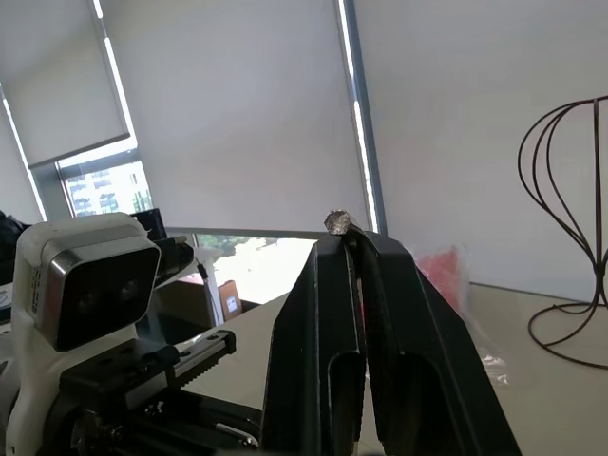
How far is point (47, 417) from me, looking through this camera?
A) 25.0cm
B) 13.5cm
B) 13.5cm
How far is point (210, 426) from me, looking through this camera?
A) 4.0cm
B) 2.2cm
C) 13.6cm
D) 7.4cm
C) 13.6cm
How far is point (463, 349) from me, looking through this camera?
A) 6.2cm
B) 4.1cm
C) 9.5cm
A) 6.2cm
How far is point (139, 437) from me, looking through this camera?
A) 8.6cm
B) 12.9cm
B) 12.9cm
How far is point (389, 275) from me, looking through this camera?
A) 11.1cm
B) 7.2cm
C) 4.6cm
B) 7.2cm
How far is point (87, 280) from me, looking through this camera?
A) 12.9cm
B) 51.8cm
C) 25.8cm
A) 12.9cm
